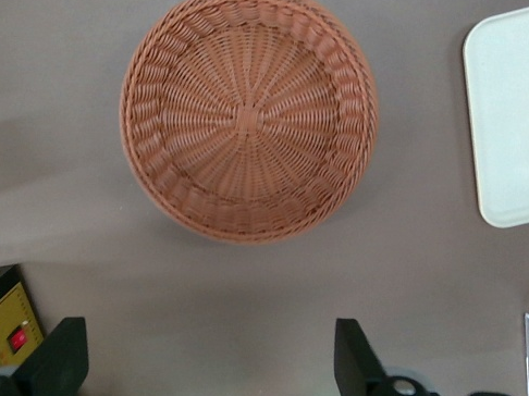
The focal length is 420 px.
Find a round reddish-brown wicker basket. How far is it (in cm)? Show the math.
Position in the image: (248, 108)
Endpoints: (120, 113), (377, 113)
Size in the image = 377 - 120 = 257 px
Physical size: about 28.8 cm
Distance = focal length * physical size / size in the image = 420 * 28.8 / 257 = 47.1 cm
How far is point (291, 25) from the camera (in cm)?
47.1
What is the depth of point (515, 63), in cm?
50.3
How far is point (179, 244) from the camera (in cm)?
58.6
